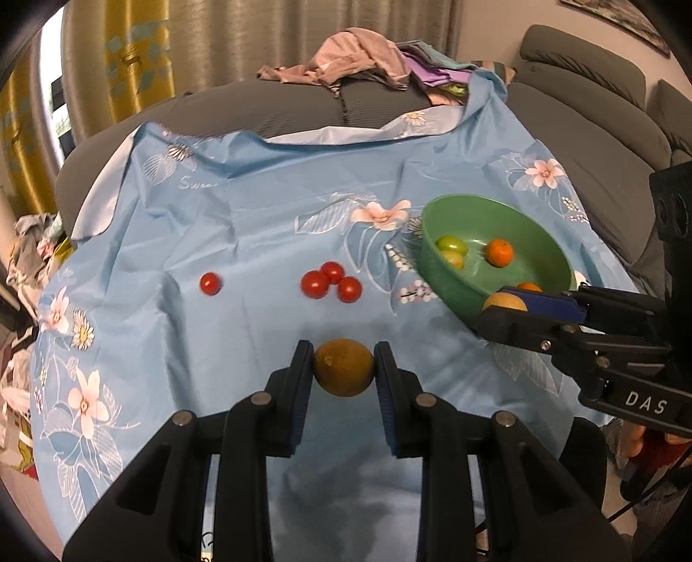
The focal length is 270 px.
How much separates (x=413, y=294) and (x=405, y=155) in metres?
0.44

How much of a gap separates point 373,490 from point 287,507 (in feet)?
0.23

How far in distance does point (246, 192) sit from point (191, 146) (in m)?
0.16

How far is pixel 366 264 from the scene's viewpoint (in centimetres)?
33.0

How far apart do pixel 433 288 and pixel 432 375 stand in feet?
0.30

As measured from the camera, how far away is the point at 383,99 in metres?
0.58

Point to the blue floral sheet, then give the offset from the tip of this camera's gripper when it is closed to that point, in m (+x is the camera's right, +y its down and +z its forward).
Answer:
(260,225), offset (-0.123, -0.116, 0.226)

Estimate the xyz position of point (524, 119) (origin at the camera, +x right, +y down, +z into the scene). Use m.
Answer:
(0.557, -0.514, 0.572)

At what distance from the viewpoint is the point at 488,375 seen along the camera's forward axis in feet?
0.69

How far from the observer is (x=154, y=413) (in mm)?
192

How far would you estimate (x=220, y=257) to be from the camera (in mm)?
314

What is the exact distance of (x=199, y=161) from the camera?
46.0 cm

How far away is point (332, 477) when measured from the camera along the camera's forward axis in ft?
0.56

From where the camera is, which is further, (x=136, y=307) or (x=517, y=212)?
(x=517, y=212)

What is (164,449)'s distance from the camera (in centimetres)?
4.9

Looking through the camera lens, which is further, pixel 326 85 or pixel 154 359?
pixel 326 85

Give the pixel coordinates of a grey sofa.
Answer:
[605, 143]

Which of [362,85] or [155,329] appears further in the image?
[362,85]

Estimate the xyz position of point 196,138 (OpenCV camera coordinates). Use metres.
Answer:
(-0.291, -0.279, 0.395)
